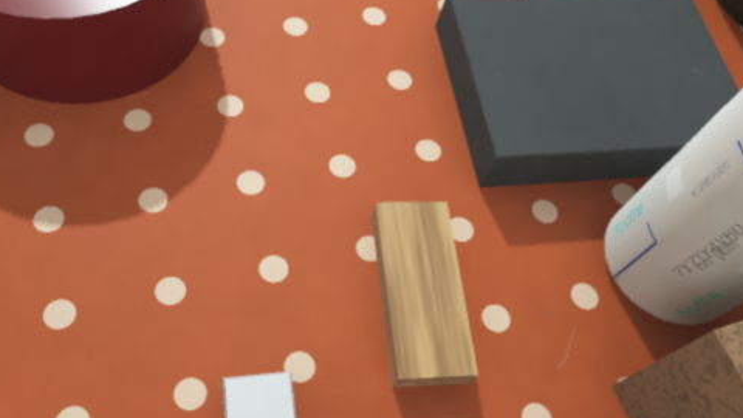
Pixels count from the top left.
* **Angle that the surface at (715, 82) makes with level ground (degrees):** 0
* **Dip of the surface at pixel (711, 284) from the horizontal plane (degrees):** 90
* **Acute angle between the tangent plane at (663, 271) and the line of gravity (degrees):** 0
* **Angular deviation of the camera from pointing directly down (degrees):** 30
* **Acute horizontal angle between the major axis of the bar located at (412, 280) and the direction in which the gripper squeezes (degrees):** 86
